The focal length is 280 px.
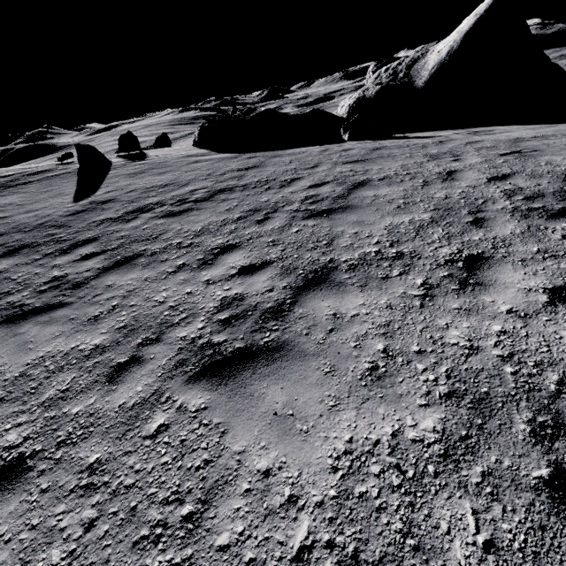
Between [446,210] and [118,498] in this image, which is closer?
[118,498]

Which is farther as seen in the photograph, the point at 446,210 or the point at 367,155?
the point at 367,155

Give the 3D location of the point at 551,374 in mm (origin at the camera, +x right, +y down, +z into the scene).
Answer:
(2360, 805, 2488)

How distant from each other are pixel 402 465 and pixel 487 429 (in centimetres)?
75

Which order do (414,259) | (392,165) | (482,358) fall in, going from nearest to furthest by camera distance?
(482,358) → (414,259) → (392,165)

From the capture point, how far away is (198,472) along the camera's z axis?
2326 millimetres

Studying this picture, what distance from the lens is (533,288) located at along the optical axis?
11.0ft

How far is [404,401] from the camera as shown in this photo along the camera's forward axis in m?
2.51

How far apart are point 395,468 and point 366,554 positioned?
0.56 m

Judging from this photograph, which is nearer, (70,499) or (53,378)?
(70,499)

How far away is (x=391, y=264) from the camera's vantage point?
4246 millimetres

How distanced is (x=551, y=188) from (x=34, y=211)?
14.9m

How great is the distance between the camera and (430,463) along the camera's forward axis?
6.89 ft

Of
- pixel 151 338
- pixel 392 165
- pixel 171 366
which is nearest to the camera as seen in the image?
pixel 171 366

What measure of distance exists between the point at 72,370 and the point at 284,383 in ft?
8.99

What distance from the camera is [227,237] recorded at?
5.97 m

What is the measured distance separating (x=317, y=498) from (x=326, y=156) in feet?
34.6

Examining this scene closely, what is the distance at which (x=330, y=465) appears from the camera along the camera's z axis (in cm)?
221

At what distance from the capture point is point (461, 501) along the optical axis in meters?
1.90

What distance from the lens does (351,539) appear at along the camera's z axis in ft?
6.03

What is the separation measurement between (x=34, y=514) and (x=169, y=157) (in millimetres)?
16460

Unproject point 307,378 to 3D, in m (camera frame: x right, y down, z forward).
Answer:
(0.25, 0.97, 2.88)

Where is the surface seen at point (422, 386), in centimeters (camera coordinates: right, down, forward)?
(128, 95, 260)
